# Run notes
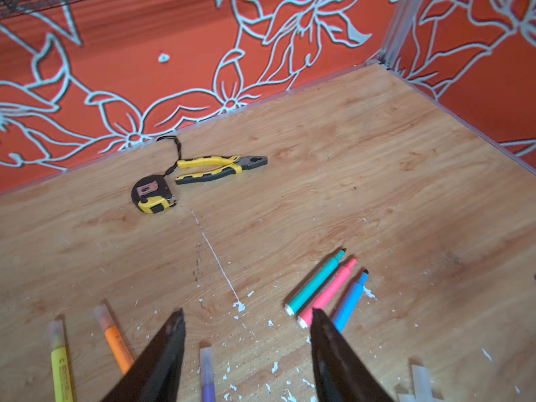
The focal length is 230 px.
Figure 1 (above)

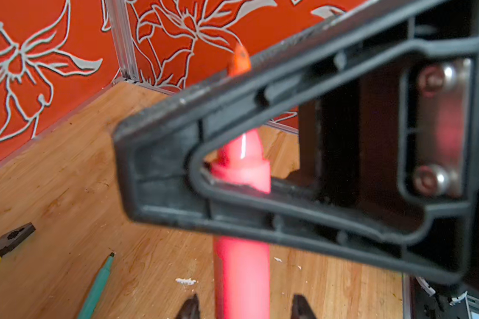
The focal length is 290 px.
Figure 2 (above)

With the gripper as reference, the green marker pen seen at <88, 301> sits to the left.
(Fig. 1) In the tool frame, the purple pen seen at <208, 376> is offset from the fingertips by four centimetres to the left, twenty-two centimetres down and nine centimetres forward.
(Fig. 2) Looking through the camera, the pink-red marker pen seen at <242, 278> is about eight centimetres away.
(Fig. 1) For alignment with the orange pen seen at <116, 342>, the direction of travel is left.
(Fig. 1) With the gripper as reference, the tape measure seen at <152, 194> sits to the left.
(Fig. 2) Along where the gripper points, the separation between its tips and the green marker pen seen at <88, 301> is nineteen centimetres.
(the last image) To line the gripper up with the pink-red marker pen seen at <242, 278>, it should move zero centimetres to the right and two centimetres up.
